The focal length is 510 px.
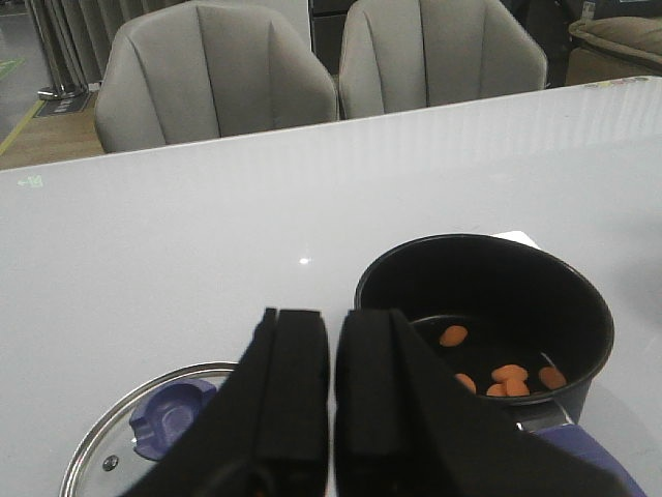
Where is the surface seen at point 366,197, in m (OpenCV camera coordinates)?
(0.046, -0.038, 0.674)

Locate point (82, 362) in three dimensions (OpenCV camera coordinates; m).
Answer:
(-0.220, 0.121, 0.451)

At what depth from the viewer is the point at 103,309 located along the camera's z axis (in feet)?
1.676

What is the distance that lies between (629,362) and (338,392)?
40.6 centimetres

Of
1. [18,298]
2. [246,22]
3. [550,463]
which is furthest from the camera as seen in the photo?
[246,22]

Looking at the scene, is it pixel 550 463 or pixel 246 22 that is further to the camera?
pixel 246 22

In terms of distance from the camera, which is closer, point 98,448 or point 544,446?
point 544,446

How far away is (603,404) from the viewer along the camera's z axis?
1.241 feet

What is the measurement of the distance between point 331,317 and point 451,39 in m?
0.925

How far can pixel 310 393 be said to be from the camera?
0.272ft

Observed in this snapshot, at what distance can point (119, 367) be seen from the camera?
443 mm

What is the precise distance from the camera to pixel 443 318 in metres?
0.453

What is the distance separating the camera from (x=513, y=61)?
115.4 cm

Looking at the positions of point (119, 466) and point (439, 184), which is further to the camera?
point (439, 184)

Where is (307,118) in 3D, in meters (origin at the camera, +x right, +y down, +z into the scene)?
(-0.053, -0.232, 1.100)

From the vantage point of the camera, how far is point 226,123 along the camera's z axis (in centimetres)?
114.7

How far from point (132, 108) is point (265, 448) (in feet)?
3.435

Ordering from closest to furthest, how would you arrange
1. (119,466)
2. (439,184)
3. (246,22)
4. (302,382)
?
(302,382)
(119,466)
(439,184)
(246,22)

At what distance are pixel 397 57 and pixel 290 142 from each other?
0.474m

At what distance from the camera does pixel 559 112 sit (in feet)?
2.903

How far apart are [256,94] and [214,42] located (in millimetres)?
136

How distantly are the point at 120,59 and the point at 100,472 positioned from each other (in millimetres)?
859

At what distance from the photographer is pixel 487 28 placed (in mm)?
1169
